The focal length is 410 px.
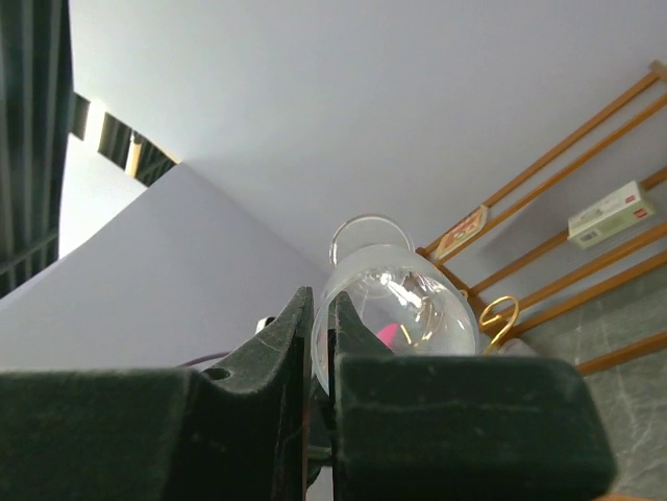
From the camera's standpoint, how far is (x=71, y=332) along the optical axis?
2.689ft

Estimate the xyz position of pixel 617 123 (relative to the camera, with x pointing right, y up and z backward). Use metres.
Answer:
(0.403, 0.180, -0.591)

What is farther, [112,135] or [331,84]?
[112,135]

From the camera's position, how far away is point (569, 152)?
639 mm

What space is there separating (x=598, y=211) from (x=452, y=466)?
2.365 feet

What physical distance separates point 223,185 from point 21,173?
7.776 ft

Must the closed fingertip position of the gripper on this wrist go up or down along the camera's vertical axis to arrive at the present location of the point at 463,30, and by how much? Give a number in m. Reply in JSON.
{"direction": "up", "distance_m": 0.353}

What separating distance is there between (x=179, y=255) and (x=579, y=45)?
901 mm

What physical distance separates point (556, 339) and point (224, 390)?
88.6 cm

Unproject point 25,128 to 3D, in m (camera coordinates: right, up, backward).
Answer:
(-1.890, 0.709, -2.425)

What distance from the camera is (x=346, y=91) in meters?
0.784

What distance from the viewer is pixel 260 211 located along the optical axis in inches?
44.20

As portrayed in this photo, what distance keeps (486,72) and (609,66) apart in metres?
0.169

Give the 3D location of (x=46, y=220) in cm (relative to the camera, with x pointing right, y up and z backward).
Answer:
(-233.8, 21.2, -321.4)

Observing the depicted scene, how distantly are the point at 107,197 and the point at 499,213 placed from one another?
1.180 m

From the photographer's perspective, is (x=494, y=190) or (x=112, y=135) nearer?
(x=494, y=190)

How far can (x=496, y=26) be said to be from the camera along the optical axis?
607mm

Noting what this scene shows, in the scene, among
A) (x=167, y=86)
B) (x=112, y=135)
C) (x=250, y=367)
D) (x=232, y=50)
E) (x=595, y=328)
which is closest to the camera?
(x=250, y=367)

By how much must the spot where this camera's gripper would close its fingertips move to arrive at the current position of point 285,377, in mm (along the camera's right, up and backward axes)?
(-8, -8, 71)

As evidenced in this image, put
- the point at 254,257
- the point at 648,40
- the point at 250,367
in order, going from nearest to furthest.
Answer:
the point at 250,367 → the point at 648,40 → the point at 254,257

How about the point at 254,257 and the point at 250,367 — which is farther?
the point at 254,257

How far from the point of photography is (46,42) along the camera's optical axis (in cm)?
215.6

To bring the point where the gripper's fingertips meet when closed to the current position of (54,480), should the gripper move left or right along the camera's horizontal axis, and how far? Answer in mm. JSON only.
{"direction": "left", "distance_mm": 17}

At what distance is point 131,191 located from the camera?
123.8cm

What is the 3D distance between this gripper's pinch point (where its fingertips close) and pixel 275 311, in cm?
93.6

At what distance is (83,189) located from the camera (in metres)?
1.318

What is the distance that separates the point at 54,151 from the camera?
2.774m
